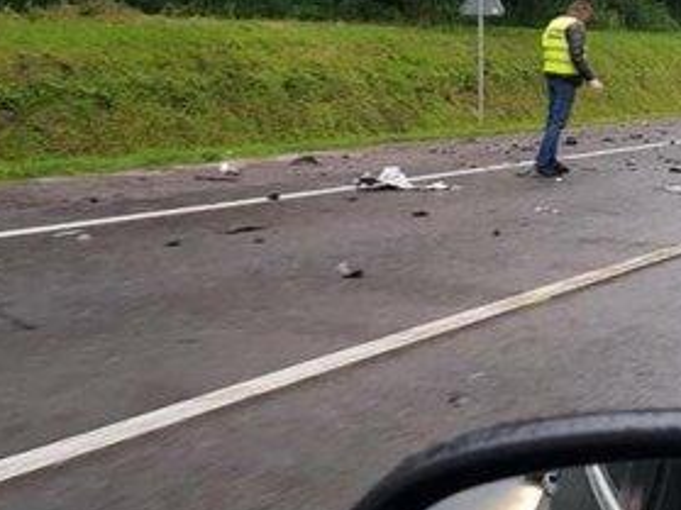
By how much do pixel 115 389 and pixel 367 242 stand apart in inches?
171

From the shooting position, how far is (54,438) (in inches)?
202

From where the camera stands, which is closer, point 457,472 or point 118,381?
point 457,472

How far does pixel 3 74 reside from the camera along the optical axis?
17517mm

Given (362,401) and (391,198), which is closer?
(362,401)

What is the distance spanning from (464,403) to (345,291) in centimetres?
258

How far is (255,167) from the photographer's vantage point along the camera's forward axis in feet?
52.4

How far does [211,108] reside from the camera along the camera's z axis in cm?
2006

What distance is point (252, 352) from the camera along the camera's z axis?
649cm

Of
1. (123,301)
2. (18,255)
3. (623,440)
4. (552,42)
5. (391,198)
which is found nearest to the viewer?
(623,440)

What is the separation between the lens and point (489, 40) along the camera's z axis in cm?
2896

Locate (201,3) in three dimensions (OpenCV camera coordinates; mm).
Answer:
(-2878, -5237, 27559)

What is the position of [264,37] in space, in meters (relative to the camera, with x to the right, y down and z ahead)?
(-1.29, -3.73, 22.64)

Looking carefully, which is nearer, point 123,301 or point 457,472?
point 457,472

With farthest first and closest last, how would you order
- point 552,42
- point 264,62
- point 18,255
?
point 264,62 > point 552,42 > point 18,255

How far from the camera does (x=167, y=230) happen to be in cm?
1058

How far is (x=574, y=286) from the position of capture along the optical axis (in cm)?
809

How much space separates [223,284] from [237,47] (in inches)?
545

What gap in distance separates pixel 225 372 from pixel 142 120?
13.1 m

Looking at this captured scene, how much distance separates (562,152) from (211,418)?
46.0ft

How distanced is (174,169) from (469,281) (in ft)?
25.1

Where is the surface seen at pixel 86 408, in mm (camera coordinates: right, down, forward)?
(-1021, 621, 5531)

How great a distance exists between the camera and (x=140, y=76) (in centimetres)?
1927
